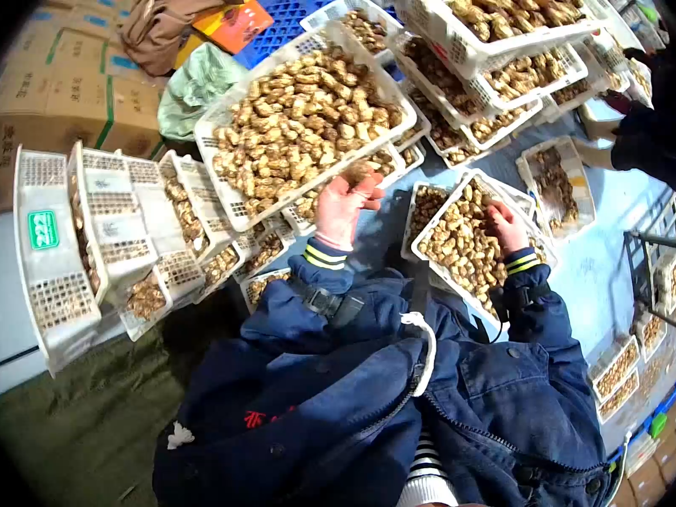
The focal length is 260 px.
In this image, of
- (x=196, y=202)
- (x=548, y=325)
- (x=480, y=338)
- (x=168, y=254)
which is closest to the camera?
(x=548, y=325)

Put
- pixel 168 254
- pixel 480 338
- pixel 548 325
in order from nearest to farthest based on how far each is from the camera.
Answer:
pixel 548 325, pixel 480 338, pixel 168 254

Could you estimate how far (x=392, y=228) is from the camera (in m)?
1.267

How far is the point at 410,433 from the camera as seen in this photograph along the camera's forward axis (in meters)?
0.152

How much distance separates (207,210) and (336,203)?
489 millimetres

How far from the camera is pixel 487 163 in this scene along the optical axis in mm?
1037

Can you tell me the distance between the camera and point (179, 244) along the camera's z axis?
581mm

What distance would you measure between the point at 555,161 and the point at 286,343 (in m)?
1.457

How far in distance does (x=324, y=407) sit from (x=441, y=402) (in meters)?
0.090

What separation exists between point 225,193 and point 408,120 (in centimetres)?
45.2

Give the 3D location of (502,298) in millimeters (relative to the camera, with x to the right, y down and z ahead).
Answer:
(293, 81, 393)

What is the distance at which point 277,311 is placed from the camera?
33.5cm

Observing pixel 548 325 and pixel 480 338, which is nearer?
pixel 548 325

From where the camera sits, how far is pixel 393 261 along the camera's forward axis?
1341 millimetres

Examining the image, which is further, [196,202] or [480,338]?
[196,202]

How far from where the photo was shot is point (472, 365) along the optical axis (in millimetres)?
212

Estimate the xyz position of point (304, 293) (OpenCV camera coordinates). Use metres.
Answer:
(-0.046, 0.055, 0.359)

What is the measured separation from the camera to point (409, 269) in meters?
1.335

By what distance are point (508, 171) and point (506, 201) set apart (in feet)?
1.669

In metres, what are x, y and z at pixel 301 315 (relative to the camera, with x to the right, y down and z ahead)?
(-0.049, 0.084, 0.342)

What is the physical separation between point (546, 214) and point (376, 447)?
1405mm

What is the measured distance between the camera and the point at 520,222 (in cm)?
37.8
